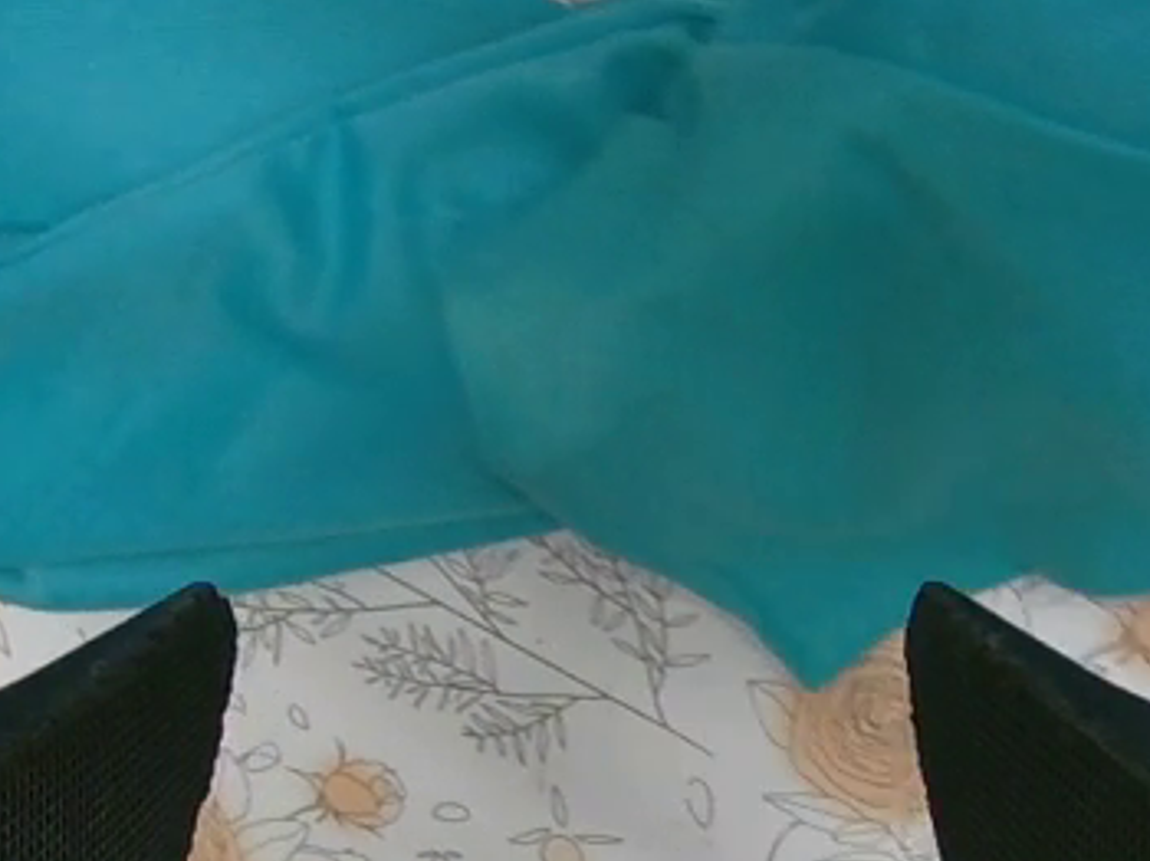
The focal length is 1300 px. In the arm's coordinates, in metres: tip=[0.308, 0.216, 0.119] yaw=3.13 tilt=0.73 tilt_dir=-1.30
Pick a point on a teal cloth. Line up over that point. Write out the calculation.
Teal cloth: at (44, 202)
Going straight down, the gripper lands at: (667, 491)
Gap right in the image ≈ -0.113 m
Gap up in the image ≈ 0.048 m
Image right, in the arm's axes = (cos(yaw), sin(yaw)) = (cos(3.13), sin(3.13)) = (-1.000, 0.012)
Image up, in the arm's axes = (-sin(yaw), cos(yaw)) = (-0.012, -1.000)
Move = gap right · image right + gap up · image up = -0.113 · (-1.000, 0.012) + 0.048 · (-0.012, -1.000) = (0.112, -0.049) m
Target = tip + move = (0.308, 0.216) + (0.112, -0.049) = (0.420, 0.167) m
Distance to move = √(0.112² + (-0.049)²) = 0.122 m
Already lined up (within 0.02 m)? 0.122 ≥ 0.02, so no
